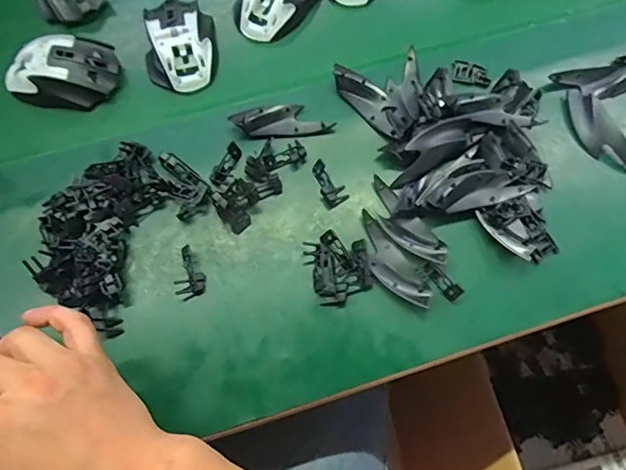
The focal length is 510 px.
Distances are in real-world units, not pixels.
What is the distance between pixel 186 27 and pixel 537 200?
38.4cm

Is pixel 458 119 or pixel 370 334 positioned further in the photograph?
pixel 458 119

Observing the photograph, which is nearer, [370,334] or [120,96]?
[370,334]

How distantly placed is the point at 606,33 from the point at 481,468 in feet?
1.83

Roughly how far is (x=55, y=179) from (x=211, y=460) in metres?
0.31

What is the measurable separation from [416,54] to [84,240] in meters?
0.37

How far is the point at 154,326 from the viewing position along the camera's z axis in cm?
44.5

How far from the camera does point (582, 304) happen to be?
0.46 m

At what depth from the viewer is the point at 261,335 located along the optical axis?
0.45 meters

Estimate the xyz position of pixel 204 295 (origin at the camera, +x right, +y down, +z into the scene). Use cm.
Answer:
(-9.7, 5.5, 45.4)

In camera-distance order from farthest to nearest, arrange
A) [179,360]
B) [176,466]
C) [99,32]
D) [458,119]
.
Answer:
1. [99,32]
2. [458,119]
3. [179,360]
4. [176,466]

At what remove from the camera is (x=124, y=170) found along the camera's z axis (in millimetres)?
474

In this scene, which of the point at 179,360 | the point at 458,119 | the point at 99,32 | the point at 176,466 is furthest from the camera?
the point at 99,32

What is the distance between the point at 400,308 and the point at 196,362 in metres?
0.18

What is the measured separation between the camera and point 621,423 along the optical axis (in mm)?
900

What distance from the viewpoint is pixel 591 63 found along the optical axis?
1.750 ft

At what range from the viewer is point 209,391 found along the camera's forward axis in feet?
1.41

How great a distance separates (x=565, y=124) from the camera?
503 millimetres

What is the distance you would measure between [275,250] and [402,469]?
513 mm

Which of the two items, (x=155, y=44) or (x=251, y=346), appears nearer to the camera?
(x=251, y=346)

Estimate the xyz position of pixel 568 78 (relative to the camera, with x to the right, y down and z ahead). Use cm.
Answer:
(26.1, -16.0, 51.5)

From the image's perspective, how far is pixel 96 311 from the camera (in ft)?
1.43

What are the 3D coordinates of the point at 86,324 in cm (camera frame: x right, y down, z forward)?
(-15.2, 6.0, 34.1)
